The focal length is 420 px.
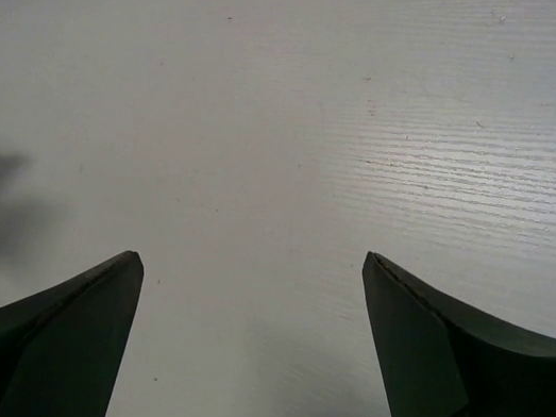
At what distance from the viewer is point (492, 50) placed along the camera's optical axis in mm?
224

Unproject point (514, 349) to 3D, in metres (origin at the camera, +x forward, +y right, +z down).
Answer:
(0.067, 0.038, 0.023)

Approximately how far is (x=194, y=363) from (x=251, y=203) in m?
0.116

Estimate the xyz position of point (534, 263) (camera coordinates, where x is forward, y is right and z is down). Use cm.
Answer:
(19.8, 12.2, 2.6)

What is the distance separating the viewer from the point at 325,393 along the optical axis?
0.767ft

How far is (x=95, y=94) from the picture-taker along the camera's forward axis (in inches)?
15.12

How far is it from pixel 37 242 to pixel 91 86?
156 mm

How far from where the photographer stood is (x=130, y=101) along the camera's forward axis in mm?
358

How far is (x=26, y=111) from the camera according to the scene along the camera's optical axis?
17.22 inches

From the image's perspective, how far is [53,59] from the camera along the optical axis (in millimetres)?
429

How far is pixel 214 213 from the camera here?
0.964ft

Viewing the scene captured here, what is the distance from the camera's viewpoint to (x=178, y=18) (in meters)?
0.347

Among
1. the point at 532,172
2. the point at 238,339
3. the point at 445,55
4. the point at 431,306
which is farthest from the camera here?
the point at 238,339

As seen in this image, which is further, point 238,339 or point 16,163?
point 16,163

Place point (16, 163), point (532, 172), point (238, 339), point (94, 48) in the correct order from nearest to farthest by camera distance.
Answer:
point (532, 172) < point (238, 339) < point (94, 48) < point (16, 163)

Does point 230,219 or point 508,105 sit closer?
point 508,105

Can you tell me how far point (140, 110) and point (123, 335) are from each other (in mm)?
259

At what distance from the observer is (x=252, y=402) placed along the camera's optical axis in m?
0.254

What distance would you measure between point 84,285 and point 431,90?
0.207m

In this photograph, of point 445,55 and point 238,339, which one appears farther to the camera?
point 238,339

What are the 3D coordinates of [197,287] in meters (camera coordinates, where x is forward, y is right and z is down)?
(0.290, -0.057, 0.056)

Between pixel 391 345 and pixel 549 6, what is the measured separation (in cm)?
20.1
